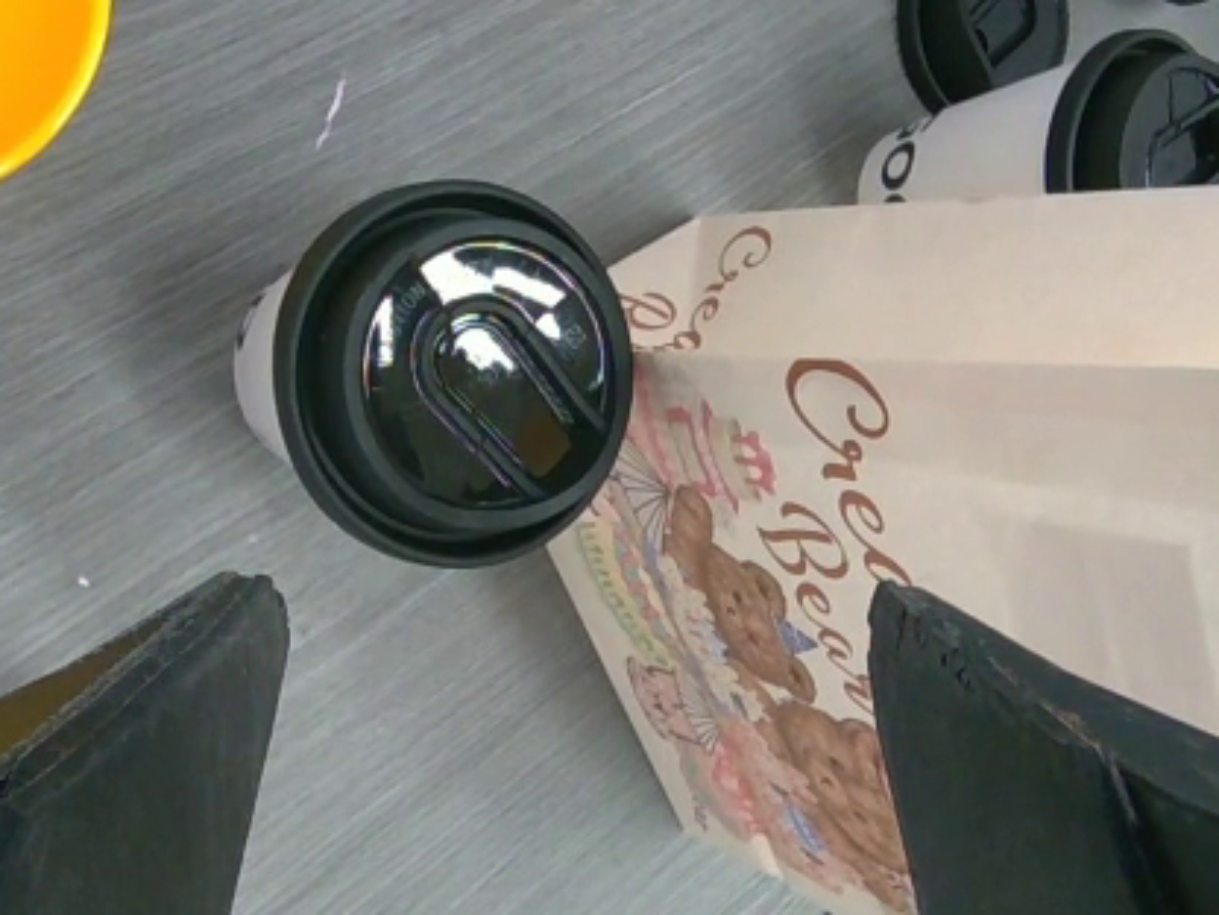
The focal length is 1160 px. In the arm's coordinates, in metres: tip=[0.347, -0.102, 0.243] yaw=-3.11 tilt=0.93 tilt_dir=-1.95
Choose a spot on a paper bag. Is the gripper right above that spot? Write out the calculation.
Paper bag: pixel (1197, 438)
Spot straight below the gripper: (326, 516)
Error right in the picture ≈ 0.089 m
Error up in the picture ≈ 0.020 m
Picture right, in the arm's axes = (cos(yaw), sin(yaw)) = (cos(-3.11), sin(-3.11)) = (-1.000, -0.032)
Picture up, in the arm's axes = (-sin(yaw), cos(yaw)) = (0.032, -1.000)
Move = error right × picture right + error up × picture up = 0.089 × (-1.000, -0.032) + 0.020 × (0.032, -1.000) = (-0.088, -0.023) m
Goal = tip + move = (0.347, -0.102) + (-0.088, -0.023) = (0.259, -0.125) m
Distance to move = √((-0.088)² + (-0.023)²) = 0.091 m
Lined up (within 0.02 m)? 0.091 ≥ 0.02, so no
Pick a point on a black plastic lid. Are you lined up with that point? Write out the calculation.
Black plastic lid: pixel (983, 19)
Spot straight below the gripper: (326, 516)
Error right in the picture ≈ 0.297 m
Error up in the picture ≈ 0.179 m
Picture right, in the arm's axes = (cos(yaw), sin(yaw)) = (cos(-3.11), sin(-3.11)) = (-1.000, -0.032)
Picture up, in the arm's axes = (-sin(yaw), cos(yaw)) = (0.032, -1.000)
Move = error right × picture right + error up × picture up = 0.297 × (-1.000, -0.032) + 0.179 × (0.032, -1.000) = (-0.291, -0.189) m
Goal = tip + move = (0.347, -0.102) + (-0.291, -0.189) = (0.056, -0.291) m
Distance to move = √((-0.291)² + (-0.189)²) = 0.347 m
Lined up (within 0.02 m)? 0.347 ≥ 0.02, so no
